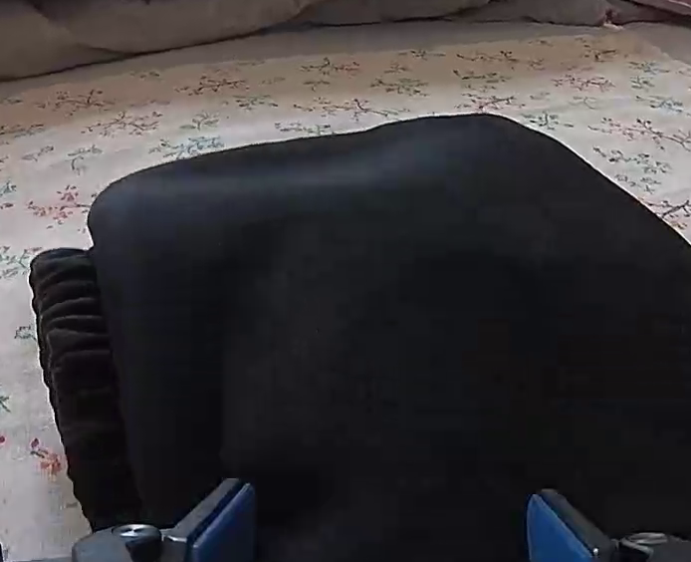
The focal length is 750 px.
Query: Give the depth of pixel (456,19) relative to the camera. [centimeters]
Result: About 78.6 centimeters
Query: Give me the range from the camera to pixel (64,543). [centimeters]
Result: About 19.9 centimeters
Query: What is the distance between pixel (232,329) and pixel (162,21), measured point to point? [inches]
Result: About 20.8 inches
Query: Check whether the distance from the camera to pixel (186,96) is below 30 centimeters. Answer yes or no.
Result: No
